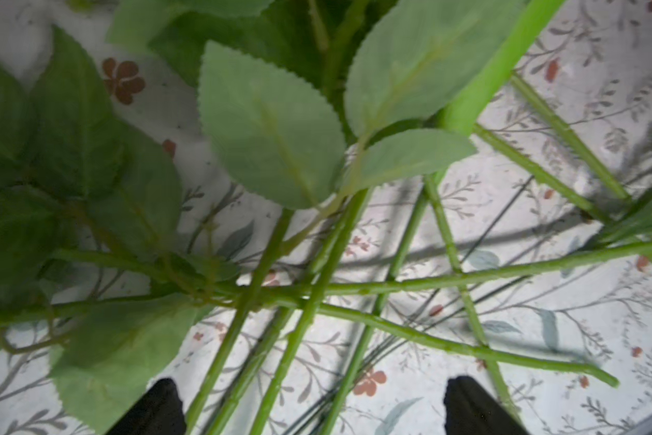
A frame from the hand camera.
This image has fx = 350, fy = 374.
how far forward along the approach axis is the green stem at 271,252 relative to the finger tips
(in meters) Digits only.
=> 0.036
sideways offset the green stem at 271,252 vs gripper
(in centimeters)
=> left 1.3
